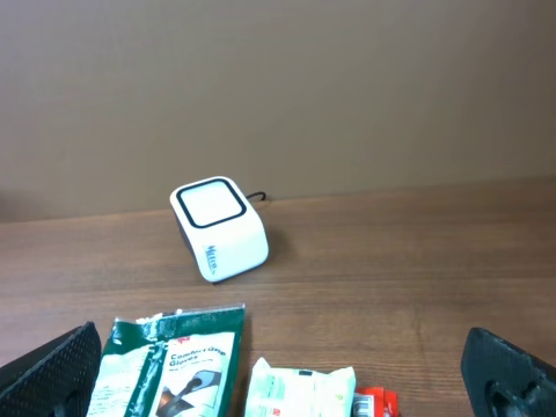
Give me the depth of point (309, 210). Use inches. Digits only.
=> 23.1
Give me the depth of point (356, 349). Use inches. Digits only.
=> 13.0
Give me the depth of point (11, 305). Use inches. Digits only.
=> 18.2
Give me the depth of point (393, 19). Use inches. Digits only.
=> 19.8
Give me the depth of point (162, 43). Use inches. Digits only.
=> 21.5
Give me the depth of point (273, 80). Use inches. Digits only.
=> 21.9
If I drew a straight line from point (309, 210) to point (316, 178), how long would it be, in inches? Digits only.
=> 2.5
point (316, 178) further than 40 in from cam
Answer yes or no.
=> no
